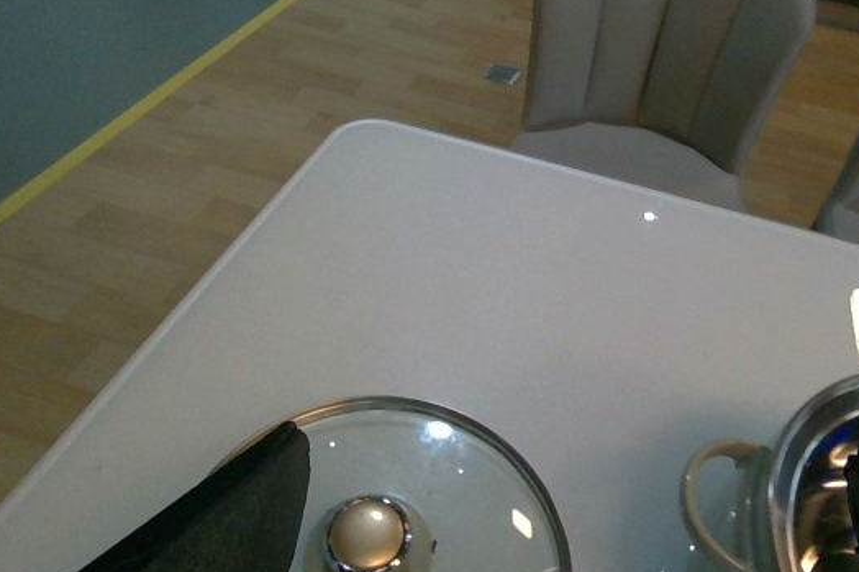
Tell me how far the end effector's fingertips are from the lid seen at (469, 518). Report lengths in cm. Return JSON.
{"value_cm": 34.5}

